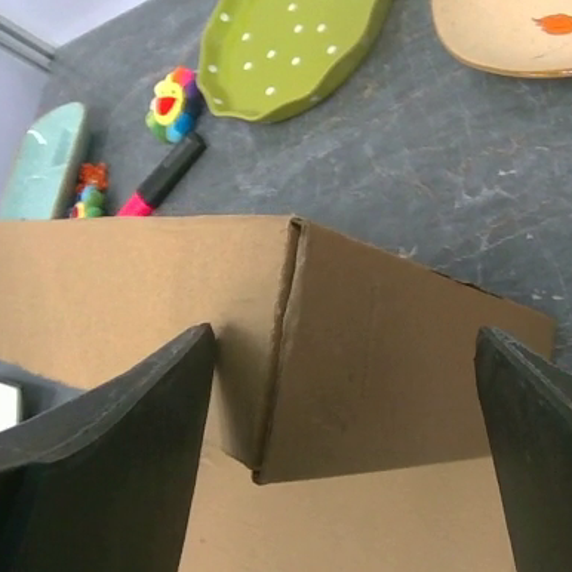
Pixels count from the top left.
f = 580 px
The box at (x=348, y=343) lies roughly 0.3 cm from the fingertips.
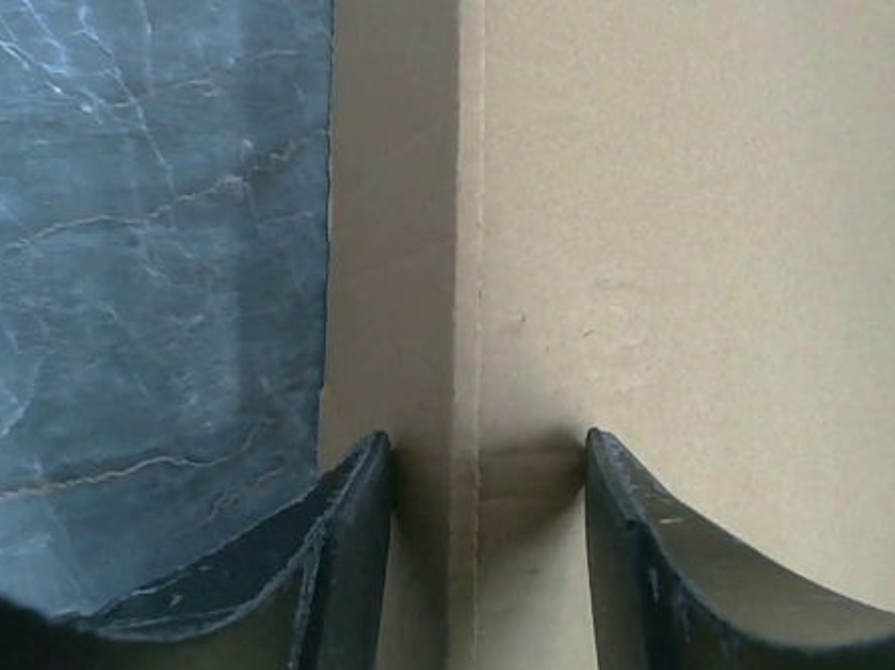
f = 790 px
The box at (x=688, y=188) lies roughly 7.3 cm from the fingertips.
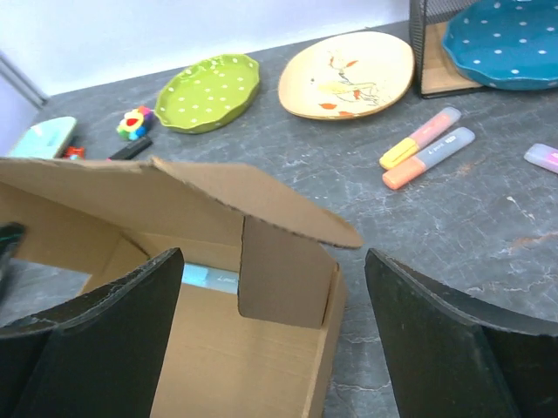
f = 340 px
The pink highlighter lies roughly 34.3 cm from the fingertips.
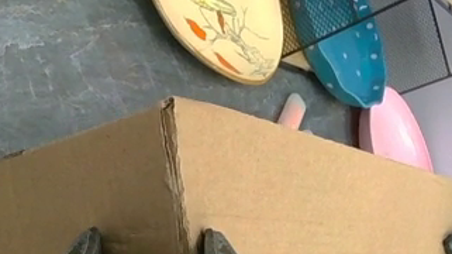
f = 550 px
The box at (x=328, y=220) lies roughly 7.6 cm from the fingertips.
